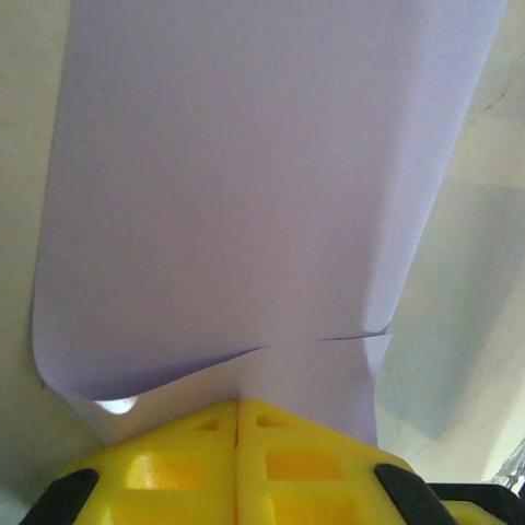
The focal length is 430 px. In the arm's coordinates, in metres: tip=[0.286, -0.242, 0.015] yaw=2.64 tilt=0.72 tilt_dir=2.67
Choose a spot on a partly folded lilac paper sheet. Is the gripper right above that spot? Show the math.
Partly folded lilac paper sheet: at (249, 164)
Going straight down, the gripper lands at: (232, 419)
Offset right in the picture ~ 0.004 m
Offset up in the picture ~ 0.056 m
Picture right, in the arm's axes = (cos(yaw), sin(yaw)) = (cos(2.64), sin(2.64)) = (-0.877, 0.481)
Picture up, in the arm's axes = (-sin(yaw), cos(yaw)) = (-0.481, -0.877)
Move = offset right * picture right + offset up * picture up = 0.004 * (-0.877, 0.481) + 0.056 * (-0.481, -0.877) = (-0.030, -0.047) m
Target = tip + move = (0.286, -0.242) + (-0.030, -0.047) = (0.256, -0.289) m
Length of the move = sqrt((-0.030)**2 + (-0.047)**2) = 0.056 m
Lined up (within 0.02 m)? 0.056 >= 0.02, so no
